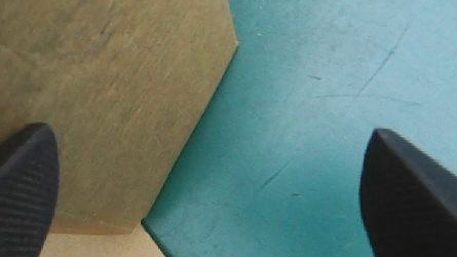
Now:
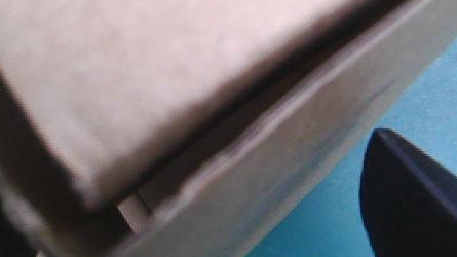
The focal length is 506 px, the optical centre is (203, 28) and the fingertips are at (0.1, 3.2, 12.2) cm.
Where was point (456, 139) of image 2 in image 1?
[294, 65]
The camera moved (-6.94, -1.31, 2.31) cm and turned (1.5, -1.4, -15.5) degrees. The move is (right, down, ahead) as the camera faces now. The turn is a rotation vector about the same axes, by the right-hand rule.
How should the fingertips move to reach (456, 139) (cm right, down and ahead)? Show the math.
Match in image 1: (294, 65)
Lens distortion: small
Corrected for the turn = (294, 65) rotated by (-1.5, 1.4, 15.5) degrees = (292, 103)
Parallax in x = 292 − 456 = -164 px
Pixels from centre = 292 − 203 = 89 px
Depth = (focal length × move right − pixels from centre × move ahead) / parallax = (506 × (-6.94) − 89 × 2.31) / (-164) = (-3511.64 − 205.59) / (-164) = -3717.23 / (-164) = 22.7 cm
Right of the camera ≈ 11.2 cm
Down from the camera ≈ 4.9 cm
Offset = (right, down, depth) − fingertips = (11.2, 4.9, 22.7) − (0.1, 3.2, 12.2) = (11.1, 1.7, 10.5) cm
Would the fingertips close on that exact spot? no
